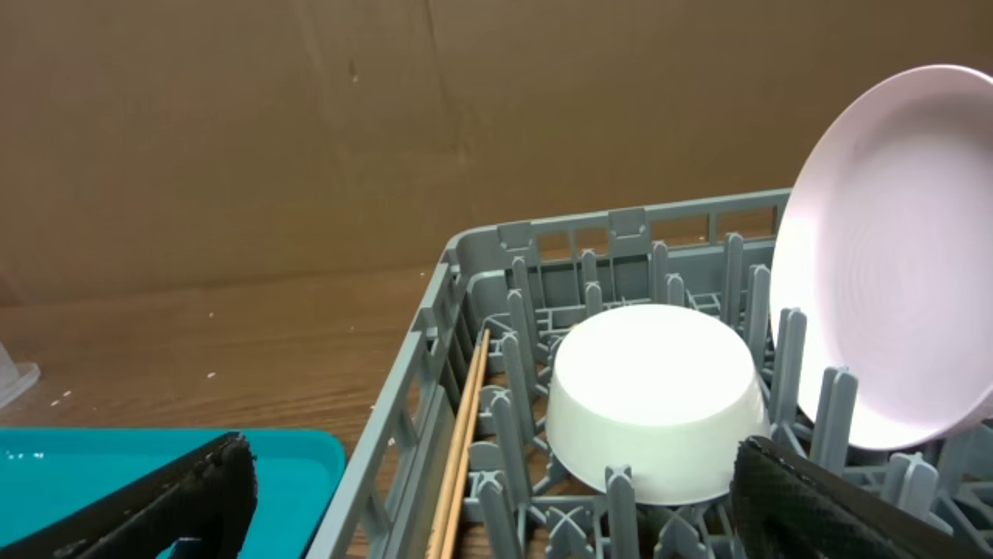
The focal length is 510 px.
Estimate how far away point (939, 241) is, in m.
0.232
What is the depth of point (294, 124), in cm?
60.2
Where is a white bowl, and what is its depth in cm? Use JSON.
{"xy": [657, 406], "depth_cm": 22.6}
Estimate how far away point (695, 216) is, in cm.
43.1
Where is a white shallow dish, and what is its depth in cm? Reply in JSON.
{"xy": [885, 241], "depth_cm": 26.1}
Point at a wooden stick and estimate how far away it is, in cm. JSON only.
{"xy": [474, 412], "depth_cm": 35.3}
